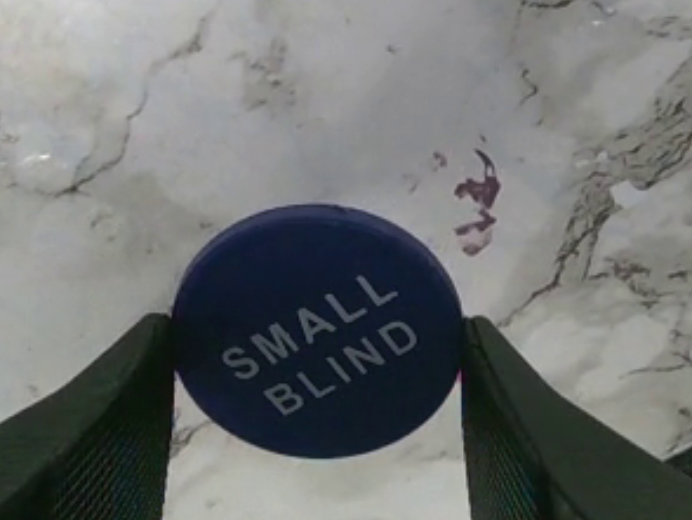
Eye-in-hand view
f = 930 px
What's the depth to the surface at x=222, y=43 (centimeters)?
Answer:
19.5 centimeters from the camera.
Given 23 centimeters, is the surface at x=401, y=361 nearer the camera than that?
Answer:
Yes
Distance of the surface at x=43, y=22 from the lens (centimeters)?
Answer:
The depth is 19.3 centimeters.
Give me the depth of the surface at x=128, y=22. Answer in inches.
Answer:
It's roughly 7.6 inches from the lens.
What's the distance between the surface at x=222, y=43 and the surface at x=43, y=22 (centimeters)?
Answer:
About 3.8 centimeters apart.
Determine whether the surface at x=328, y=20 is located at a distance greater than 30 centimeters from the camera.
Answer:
No
